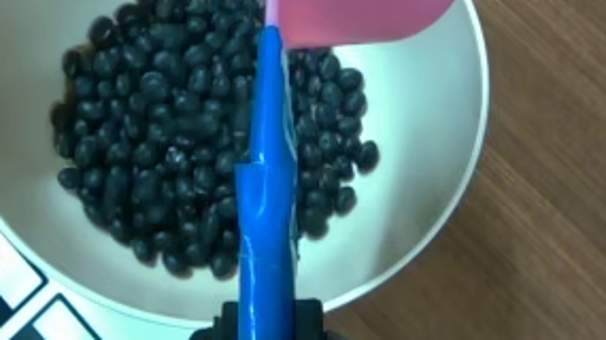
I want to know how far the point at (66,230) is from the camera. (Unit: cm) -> about 23 centimeters
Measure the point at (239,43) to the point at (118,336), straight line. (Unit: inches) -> about 5 inches
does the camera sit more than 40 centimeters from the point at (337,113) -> no
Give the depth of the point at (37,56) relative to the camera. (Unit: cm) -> about 25 centimeters
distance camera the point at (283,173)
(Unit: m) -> about 0.09 meters
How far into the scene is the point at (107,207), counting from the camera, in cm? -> about 25 centimeters
